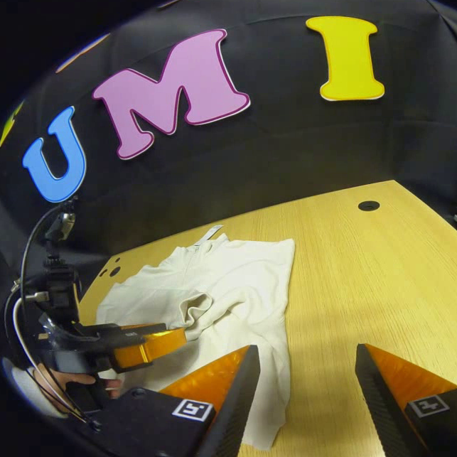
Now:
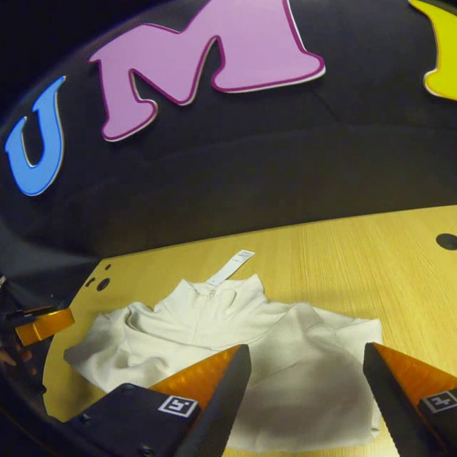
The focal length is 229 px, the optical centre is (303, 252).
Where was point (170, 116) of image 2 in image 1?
[162, 141]
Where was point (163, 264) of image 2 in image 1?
[165, 242]
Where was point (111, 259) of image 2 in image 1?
[119, 254]
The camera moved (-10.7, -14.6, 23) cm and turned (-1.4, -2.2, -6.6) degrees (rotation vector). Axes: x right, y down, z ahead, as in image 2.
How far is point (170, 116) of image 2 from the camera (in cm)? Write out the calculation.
In image 1: (162, 141)
Lens distortion: too large to triangulate
Depth ≈ 27.2 cm
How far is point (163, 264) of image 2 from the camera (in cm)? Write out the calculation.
In image 1: (165, 242)
Lens distortion: too large to triangulate
Depth ≈ 48.6 cm
